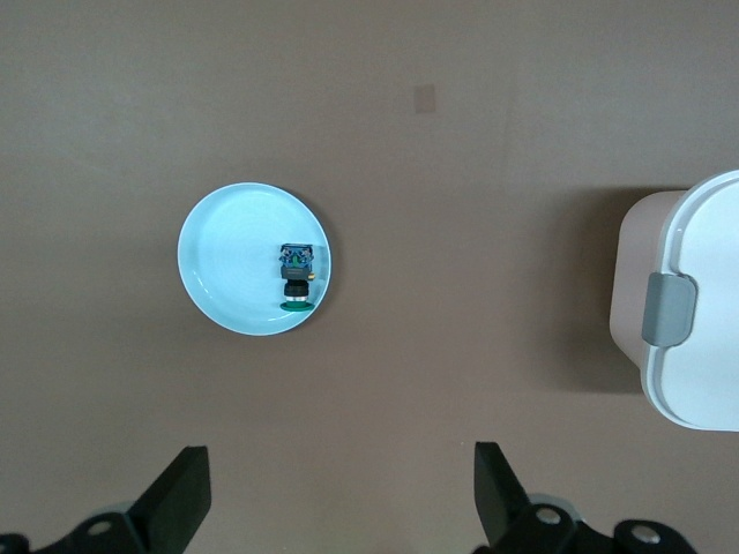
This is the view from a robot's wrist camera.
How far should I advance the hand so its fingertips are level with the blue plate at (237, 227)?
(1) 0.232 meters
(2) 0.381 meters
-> 2
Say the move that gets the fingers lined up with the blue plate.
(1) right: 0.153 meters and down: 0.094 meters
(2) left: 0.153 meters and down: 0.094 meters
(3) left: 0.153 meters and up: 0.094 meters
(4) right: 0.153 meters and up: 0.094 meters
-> 3
